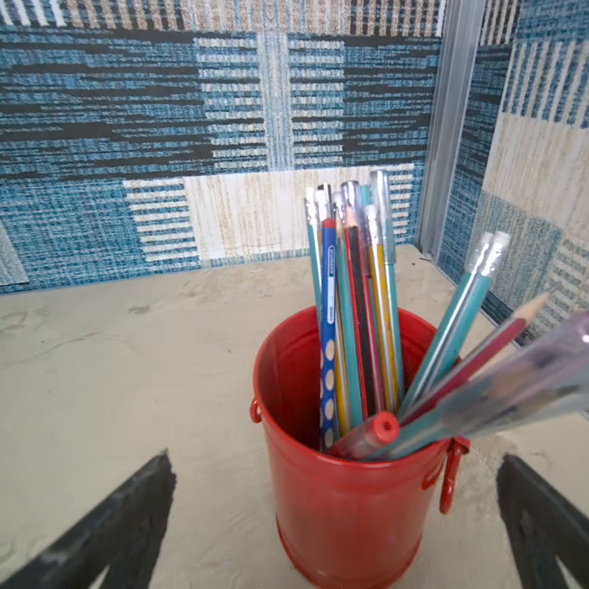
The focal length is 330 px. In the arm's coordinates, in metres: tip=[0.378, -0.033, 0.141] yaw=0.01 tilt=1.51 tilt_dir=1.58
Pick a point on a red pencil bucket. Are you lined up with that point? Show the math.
Red pencil bucket: at (345, 498)
Where the gripper would land if lowered vertically: below the image
Offset right in the image ~ 0.003 m
Offset up in the image ~ 0.018 m
Image right, in the arm's axes = (cos(yaw), sin(yaw)) = (cos(0.01), sin(0.01)) = (1.000, 0.010)
Image up, in the arm's axes = (-sin(yaw), cos(yaw)) = (-0.010, 1.000)
Move = offset right * image right + offset up * image up = 0.003 * (1.000, 0.010) + 0.018 * (-0.010, 1.000) = (0.003, 0.018) m
New position = tip + move = (0.378, -0.033) + (0.003, 0.018) = (0.381, -0.015) m
Length of the move = sqrt(0.003**2 + 0.018**2) = 0.018 m
Lined up (within 0.02 m)? 0.018 < 0.02, so yes
